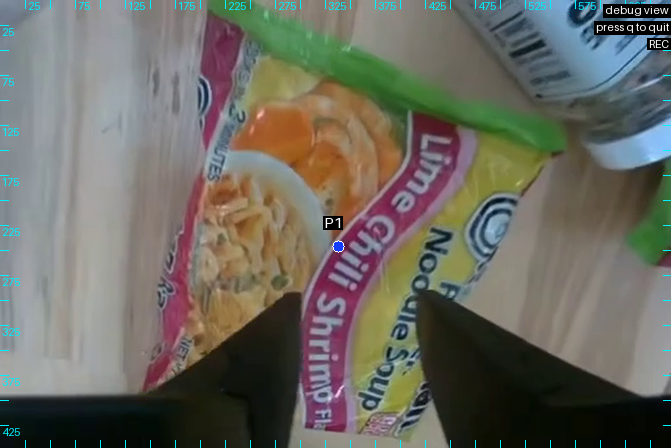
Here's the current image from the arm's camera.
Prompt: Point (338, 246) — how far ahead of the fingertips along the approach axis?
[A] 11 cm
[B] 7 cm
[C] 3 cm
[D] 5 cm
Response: C

